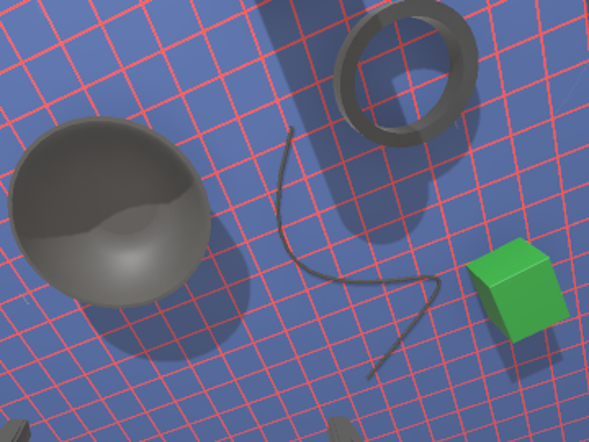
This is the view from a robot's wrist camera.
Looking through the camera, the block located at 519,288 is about forty-four centimetres away.
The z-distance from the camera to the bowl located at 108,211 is forty-one centimetres.
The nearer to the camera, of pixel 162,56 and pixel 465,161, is pixel 162,56.
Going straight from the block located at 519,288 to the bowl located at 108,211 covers thirty-four centimetres.
